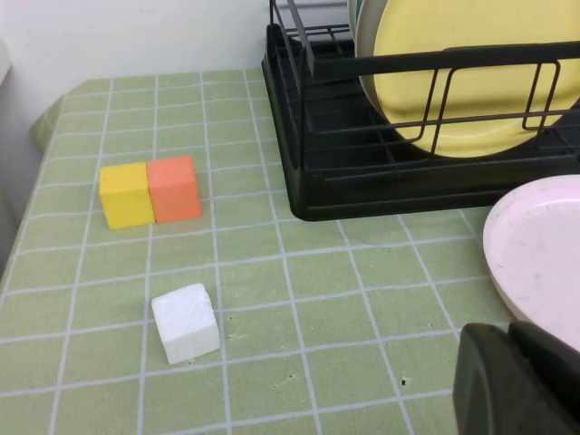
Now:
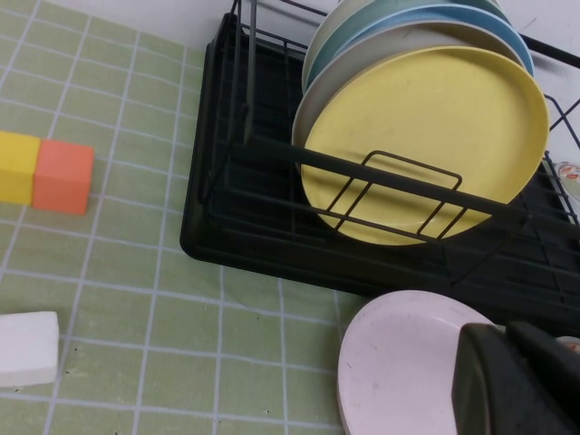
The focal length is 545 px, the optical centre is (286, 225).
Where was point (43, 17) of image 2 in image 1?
[120, 89]
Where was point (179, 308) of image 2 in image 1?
[311, 263]
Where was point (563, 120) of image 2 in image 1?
out of view
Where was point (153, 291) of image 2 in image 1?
[282, 255]
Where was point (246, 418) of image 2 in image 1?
[411, 335]
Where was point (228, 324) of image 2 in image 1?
[363, 264]
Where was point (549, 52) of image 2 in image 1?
out of view
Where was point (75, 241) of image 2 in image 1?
[201, 237]
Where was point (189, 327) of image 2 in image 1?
[326, 275]
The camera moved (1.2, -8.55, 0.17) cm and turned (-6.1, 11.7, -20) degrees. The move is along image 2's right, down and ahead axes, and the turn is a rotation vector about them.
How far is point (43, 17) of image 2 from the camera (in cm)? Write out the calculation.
Same point in image 1: (120, 89)
Lens distortion: small
With the camera's turn undone = (120, 89) rotated by (6.1, -11.7, 20) degrees = (58, -64)
Disparity in y = -64 - 17 = -81 px
Pixels from centre = -64 - 225 = -289 px
Depth = (focal length * move down - pixels from centre * move ahead) / disparity = (545 * (-8.55) - (-289) * 0.17) / (-81) = (-4659.75 - (-49.13)) / (-81) = -4610.62 / (-81) = 56.9 cm
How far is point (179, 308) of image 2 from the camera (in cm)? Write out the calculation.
Same point in image 1: (311, 263)
Lens distortion: small
With the camera's turn undone = (311, 263) rotated by (6.1, -11.7, 20) degrees = (197, 193)
Disparity in y = 193 - 308 = -115 px
Pixels from centre = 193 - 225 = -32 px
Depth = (focal length * move down - pixels from centre * move ahead) / disparity = (545 * (-8.55) - (-32) * 0.17) / (-115) = (-4659.75 - (-5.44)) / (-115) = -4654.31 / (-115) = 40.5 cm
